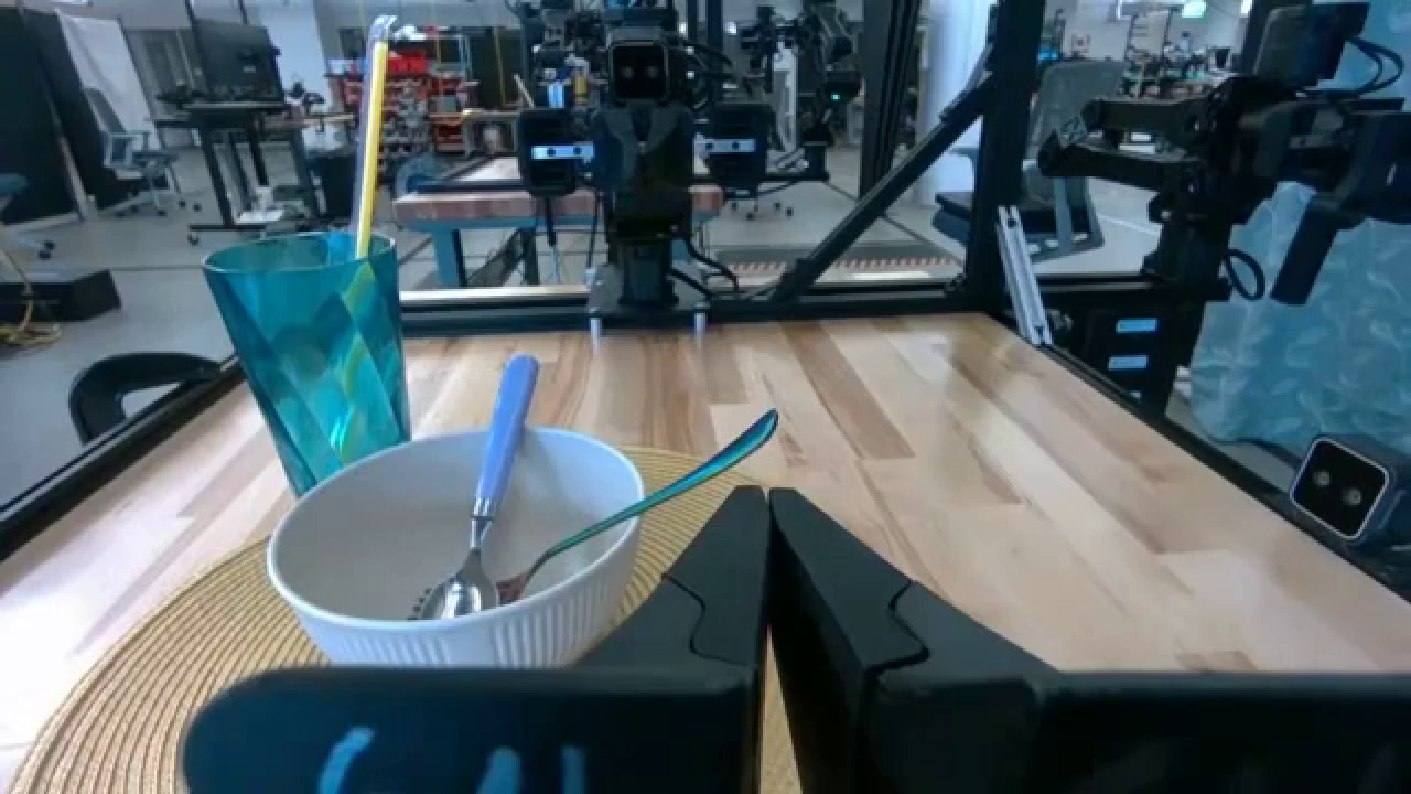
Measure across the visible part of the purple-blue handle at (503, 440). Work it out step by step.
True size ≈ 8.1 cm
Edges: (487, 505), (525, 356)
Apparent size = sqrt((525 - 487)^2 + (505 - 356)^2) = 154 px
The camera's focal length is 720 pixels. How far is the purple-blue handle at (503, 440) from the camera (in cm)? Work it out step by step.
Distance from the camera = focal length * true size / apparent size = 720 * 8.1 / 154 = 37.9 cm
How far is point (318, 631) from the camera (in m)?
0.247
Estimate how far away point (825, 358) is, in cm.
66.7
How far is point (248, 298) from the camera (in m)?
0.342
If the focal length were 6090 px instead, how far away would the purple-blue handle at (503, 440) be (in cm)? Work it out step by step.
Distance from the camera = focal length * true size / apparent size = 6090 * 8.1 / 154 = 320.3 cm
